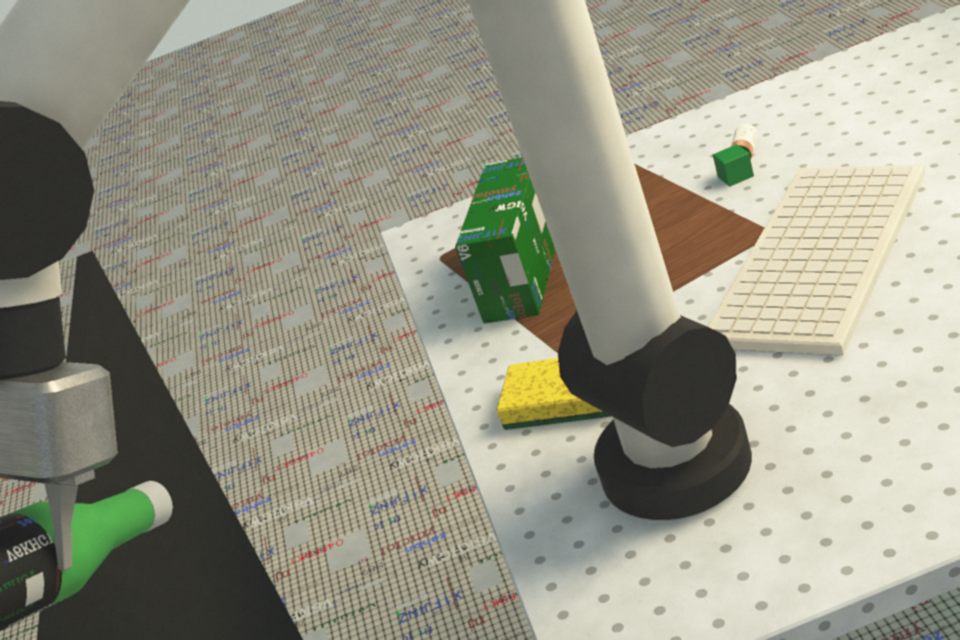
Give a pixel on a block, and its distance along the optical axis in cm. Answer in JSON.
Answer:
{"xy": [733, 165], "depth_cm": 141.1}

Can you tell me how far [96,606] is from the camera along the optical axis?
1.05 metres

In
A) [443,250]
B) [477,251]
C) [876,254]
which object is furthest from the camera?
[443,250]

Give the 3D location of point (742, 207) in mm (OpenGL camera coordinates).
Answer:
(277, 119, -1379)

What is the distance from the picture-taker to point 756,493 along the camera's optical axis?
1.02 metres

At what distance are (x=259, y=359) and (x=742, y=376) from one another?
2224mm

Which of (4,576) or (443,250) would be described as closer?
(4,576)

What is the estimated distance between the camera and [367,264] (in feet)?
11.38

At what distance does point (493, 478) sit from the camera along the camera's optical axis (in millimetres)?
1131

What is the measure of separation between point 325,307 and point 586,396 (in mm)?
2376

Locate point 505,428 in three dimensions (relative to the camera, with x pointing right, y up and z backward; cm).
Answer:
(2.3, -9.8, -118.1)

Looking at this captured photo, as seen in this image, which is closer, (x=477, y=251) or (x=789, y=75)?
(x=477, y=251)

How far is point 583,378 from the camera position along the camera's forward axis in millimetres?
1005

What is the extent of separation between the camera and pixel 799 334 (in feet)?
3.74

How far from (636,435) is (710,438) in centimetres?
6.5

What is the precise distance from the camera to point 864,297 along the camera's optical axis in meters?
1.16

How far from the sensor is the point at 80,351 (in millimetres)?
1326

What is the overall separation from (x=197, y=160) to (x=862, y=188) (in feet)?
11.46

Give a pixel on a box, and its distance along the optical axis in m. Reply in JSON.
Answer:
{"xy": [506, 244], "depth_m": 1.283}
